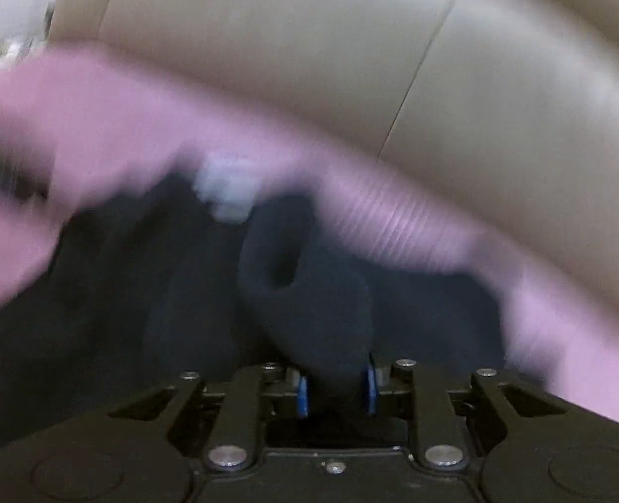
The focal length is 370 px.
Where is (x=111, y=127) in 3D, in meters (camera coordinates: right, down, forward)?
(-0.306, -0.189, 0.481)

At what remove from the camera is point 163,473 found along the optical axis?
0.049 meters

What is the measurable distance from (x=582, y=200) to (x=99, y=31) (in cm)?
96.9

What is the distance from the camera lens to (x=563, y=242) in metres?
0.425

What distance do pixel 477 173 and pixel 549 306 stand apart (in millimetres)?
219

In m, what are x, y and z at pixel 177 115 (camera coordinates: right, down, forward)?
(-0.221, -0.223, 0.547)

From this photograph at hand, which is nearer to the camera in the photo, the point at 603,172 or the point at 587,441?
the point at 587,441

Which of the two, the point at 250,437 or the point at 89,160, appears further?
the point at 89,160

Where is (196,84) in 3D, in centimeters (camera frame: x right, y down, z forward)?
(-20.4, -29.5, 58.2)

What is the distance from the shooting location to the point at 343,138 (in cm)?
51.7

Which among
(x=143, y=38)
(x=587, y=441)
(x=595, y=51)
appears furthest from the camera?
(x=143, y=38)

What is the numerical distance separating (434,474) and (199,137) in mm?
537

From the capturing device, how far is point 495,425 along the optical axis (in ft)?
0.210

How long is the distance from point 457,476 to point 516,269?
0.504m

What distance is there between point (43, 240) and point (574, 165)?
63.3 centimetres

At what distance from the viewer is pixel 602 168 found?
0.363 metres

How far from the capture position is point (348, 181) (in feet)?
1.679

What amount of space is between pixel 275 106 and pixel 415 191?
25.3 cm

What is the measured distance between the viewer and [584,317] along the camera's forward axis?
17.50 inches

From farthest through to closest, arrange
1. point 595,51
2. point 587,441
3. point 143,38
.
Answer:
point 143,38, point 595,51, point 587,441

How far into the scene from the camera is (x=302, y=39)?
0.471 metres

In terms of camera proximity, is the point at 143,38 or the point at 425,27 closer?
the point at 425,27

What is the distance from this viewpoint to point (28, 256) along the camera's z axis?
0.284 metres
